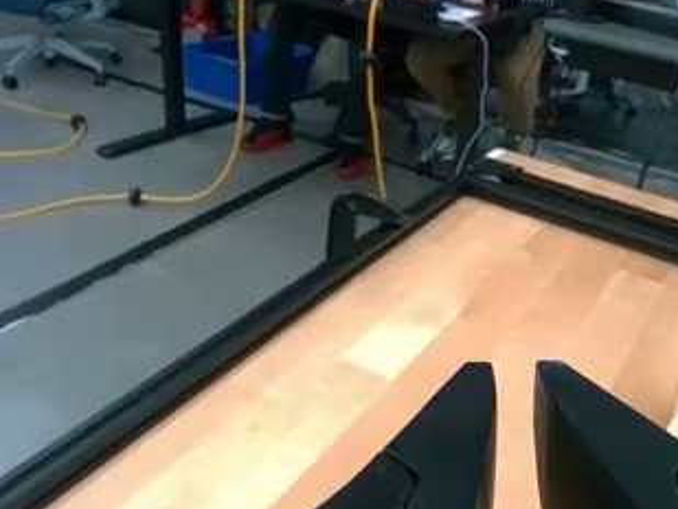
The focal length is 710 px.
| the surface at (424, 150) depth | 11.7 ft |
| the surface at (299, 218) depth | 9.1 ft |
| the surface at (260, 108) depth | 11.6 ft |
| the surface at (240, 246) depth | 8.4 ft |
| the surface at (161, 110) depth | 12.3 ft |
| the surface at (36, 402) depth | 5.9 ft |
| the surface at (211, 507) depth (from camera) | 1.4 ft |
| the surface at (424, 150) to the surface at (299, 218) dist | 3.4 ft |
